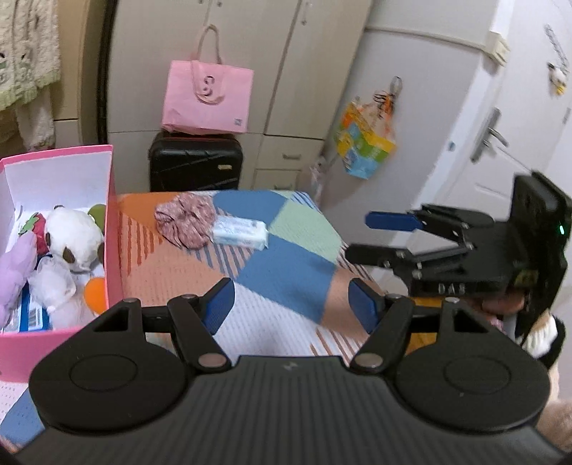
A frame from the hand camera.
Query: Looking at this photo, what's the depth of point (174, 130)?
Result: 0.865 m
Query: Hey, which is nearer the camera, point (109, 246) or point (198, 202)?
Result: point (109, 246)
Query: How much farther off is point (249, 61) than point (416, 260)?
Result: 0.741 m
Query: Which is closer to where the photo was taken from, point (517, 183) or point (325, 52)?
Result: point (517, 183)
